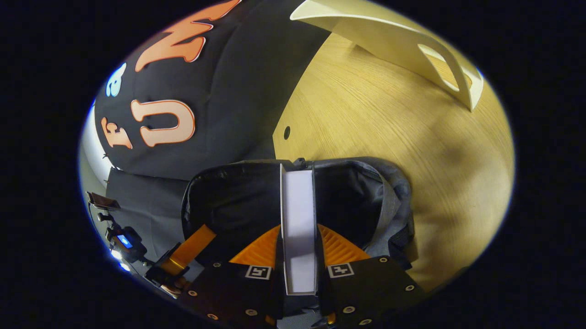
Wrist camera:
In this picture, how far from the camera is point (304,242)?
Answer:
119 millimeters.
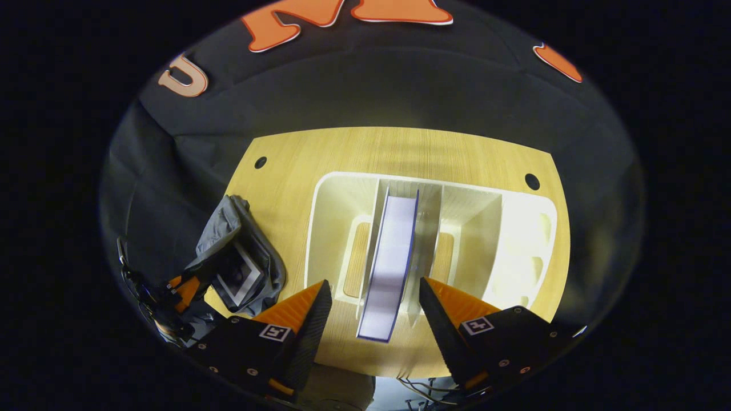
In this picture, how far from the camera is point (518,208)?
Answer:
176 millimeters.
